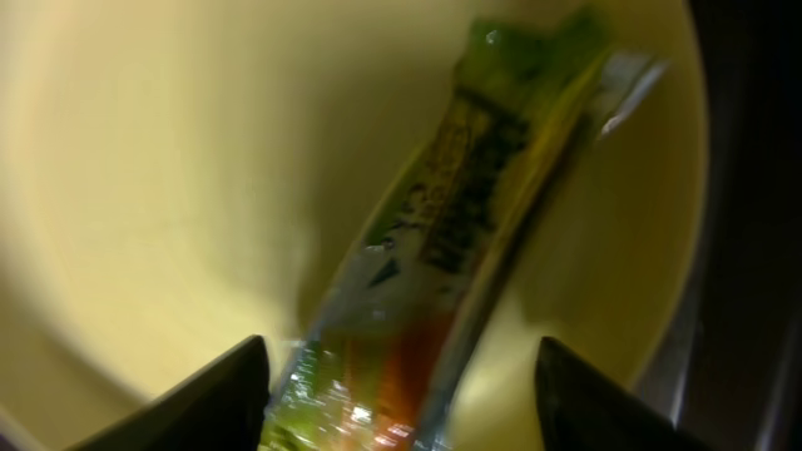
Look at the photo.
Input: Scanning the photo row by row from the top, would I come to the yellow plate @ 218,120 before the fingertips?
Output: Yes.
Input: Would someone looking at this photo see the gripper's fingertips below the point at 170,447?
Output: No.
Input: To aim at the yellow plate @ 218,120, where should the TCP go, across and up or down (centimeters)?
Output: Left: 4.6 centimeters, up: 5.2 centimeters.
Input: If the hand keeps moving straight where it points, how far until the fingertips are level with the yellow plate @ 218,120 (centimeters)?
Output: About 3.4 centimeters.
